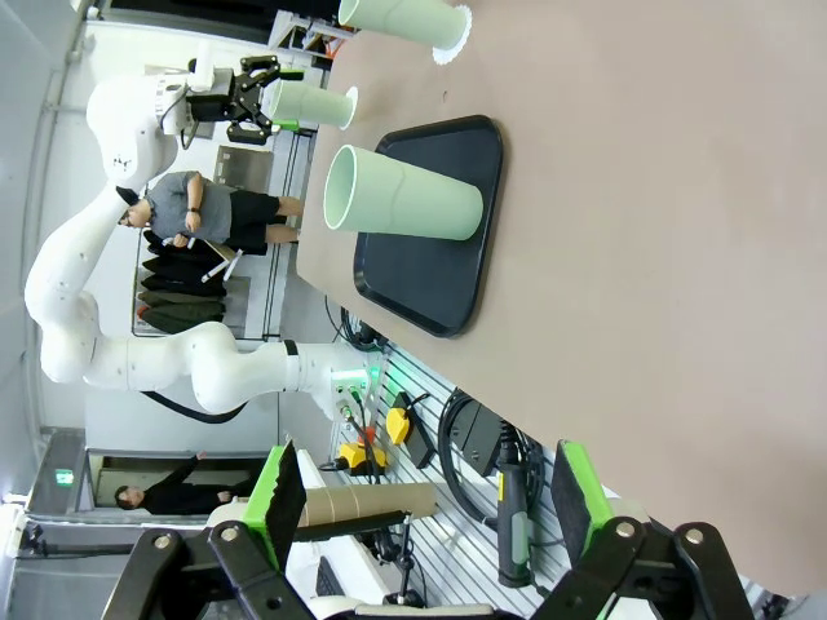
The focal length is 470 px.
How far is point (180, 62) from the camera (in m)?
3.314
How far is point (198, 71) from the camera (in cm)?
52.5
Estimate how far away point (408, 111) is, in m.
0.677
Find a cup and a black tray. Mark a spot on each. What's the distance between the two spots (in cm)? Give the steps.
Cup: pixel (377, 193), depth ≈ 43.1 cm
Black tray: pixel (423, 278), depth ≈ 61.1 cm
Difference in the image plane ≈ 7.9 cm
Depth difference = 61.1 − 43.1 = 18.0 cm
Distance = √(difference in the image plane² + depth difference²) = √(7.9² + 18.0²) = 19.7 cm
